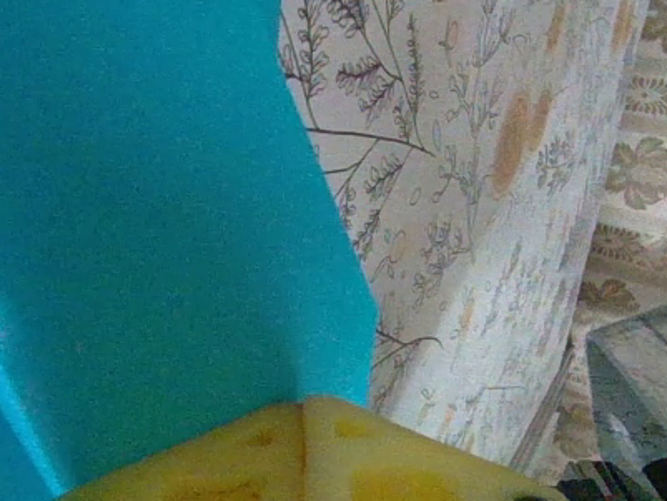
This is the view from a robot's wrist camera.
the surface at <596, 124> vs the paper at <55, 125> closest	The paper at <55, 125>
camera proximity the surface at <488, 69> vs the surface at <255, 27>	The surface at <255, 27>
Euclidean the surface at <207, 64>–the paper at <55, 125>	2 cm
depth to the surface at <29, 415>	6 cm
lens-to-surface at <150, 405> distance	7 cm
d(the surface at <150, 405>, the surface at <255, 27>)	5 cm
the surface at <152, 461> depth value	7 cm
